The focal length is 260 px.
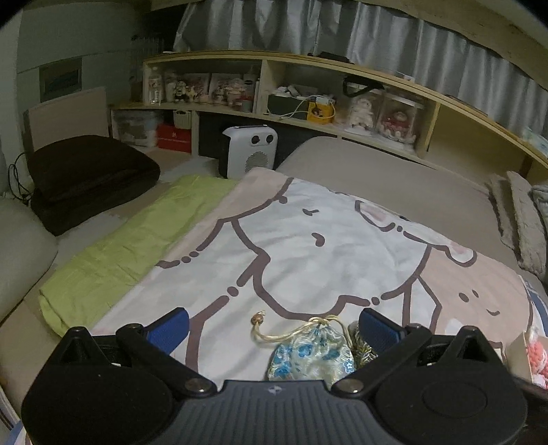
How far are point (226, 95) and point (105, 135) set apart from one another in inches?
31.37

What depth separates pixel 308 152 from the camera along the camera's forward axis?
2.414 feet

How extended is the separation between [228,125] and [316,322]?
104.3 cm

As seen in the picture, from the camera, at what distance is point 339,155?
761 millimetres

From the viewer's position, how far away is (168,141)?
1.25m

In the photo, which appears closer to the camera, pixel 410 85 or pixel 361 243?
pixel 361 243

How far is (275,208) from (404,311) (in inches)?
10.25

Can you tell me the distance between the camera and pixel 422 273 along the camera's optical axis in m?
0.36

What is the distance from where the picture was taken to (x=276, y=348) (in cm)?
22.9

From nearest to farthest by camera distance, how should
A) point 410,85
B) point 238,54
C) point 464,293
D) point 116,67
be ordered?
point 464,293
point 410,85
point 238,54
point 116,67

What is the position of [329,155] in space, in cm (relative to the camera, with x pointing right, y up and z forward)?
(16.7, 20.6, 75.0)

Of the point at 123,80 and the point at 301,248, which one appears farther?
the point at 123,80

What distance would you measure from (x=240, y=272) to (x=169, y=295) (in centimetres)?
9.1

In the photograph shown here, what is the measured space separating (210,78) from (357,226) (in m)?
1.12

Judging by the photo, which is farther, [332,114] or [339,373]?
[332,114]

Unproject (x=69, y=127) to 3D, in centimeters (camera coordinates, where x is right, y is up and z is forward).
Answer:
(-107.4, 54.3, 97.4)

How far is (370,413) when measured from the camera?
44 millimetres

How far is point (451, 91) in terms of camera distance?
88.3 centimetres

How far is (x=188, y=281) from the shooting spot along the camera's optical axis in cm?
27.6

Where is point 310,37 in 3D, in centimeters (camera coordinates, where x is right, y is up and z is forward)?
(18.2, 94.0, 103.3)

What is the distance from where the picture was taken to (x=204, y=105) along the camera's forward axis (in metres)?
1.11

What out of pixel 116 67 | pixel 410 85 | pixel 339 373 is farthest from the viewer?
pixel 116 67

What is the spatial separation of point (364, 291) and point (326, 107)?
0.86m
